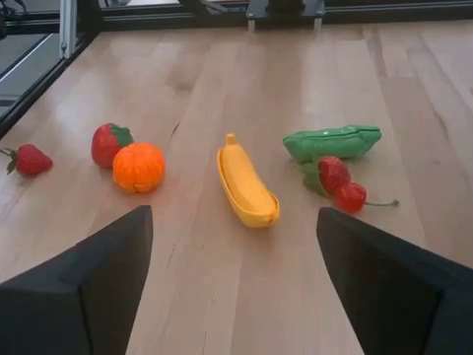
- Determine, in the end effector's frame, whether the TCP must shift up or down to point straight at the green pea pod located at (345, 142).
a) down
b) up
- a
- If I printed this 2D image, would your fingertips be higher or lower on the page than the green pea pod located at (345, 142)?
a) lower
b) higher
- a
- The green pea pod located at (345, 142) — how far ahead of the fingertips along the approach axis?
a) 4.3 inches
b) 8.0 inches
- b
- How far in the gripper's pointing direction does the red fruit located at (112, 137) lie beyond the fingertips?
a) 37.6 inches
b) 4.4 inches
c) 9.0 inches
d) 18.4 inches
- c
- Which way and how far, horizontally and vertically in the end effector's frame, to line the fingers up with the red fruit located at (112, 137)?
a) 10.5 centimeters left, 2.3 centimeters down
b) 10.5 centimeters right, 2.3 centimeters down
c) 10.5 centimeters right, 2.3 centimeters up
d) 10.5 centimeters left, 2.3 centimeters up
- a
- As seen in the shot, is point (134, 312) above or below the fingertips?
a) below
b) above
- a
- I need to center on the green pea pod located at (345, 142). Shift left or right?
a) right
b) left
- a
